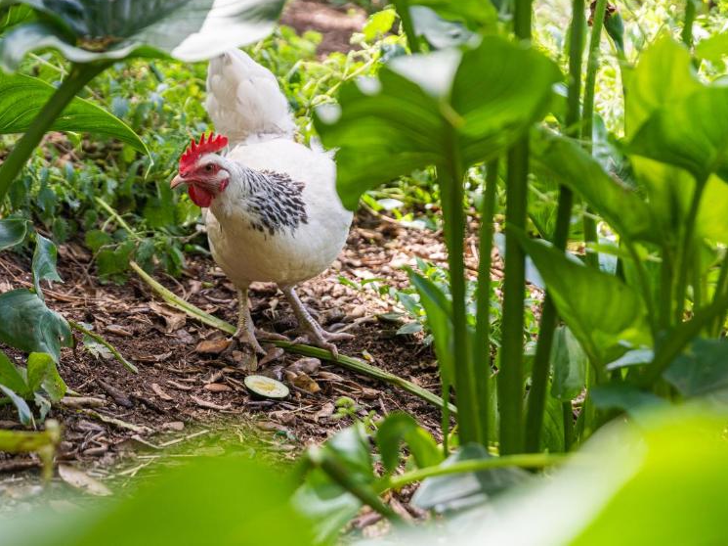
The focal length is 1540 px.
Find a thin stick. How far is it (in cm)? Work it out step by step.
Location: (289, 344)
Opposite edges: (130, 266), (454, 408)
Size in the image = sqrt((454 - 130)^2 + (408 - 266)^2) = 354 px
Real size: about 49.2 cm
Distance from the camera = focal length * real size / size in the image = 1540 * 49.2 / 354 = 214.0 cm
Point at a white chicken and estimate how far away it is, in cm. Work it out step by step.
Location: (264, 195)
Opposite edges: (225, 53), (316, 344)
Size in the image = sqrt((316 - 225)^2 + (344 - 53)^2) = 305 px
Real size: about 43.1 cm
Distance from the camera = focal length * real size / size in the image = 1540 * 43.1 / 305 = 217.6 cm
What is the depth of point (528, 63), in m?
1.248
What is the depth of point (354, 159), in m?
1.351
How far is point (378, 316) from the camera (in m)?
2.266
